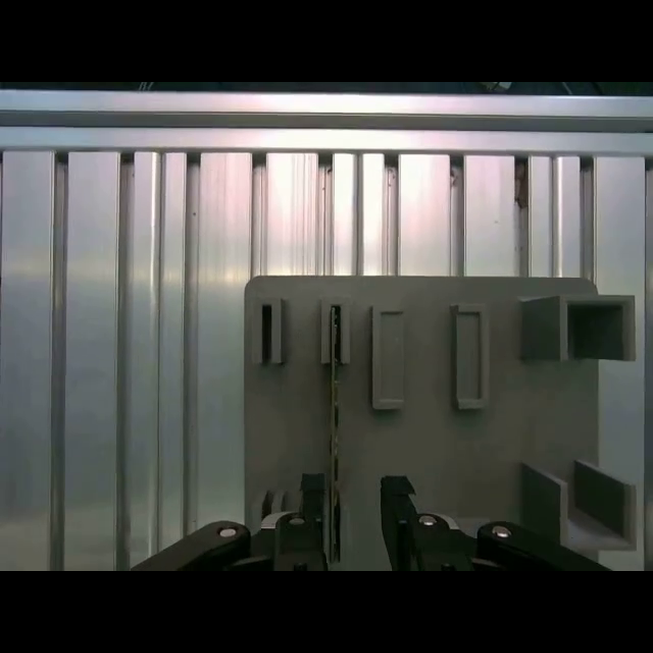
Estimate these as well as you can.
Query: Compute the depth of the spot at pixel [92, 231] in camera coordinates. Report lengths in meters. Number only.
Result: 0.242
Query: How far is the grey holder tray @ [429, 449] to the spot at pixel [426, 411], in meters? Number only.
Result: 0.023
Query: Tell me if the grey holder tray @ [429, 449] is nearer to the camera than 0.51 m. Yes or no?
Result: yes
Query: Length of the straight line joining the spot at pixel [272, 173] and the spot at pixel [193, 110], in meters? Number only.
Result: 0.061
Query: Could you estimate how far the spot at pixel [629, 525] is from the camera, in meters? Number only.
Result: 0.196
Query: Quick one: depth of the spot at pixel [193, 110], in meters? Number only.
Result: 0.241
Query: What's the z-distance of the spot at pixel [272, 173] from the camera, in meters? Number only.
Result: 0.242
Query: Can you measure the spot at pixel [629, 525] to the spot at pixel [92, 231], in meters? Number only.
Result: 0.332
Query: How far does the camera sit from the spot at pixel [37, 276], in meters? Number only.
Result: 0.241
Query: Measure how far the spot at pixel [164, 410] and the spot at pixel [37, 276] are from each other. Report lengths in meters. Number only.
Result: 0.112
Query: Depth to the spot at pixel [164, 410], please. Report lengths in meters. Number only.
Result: 0.240
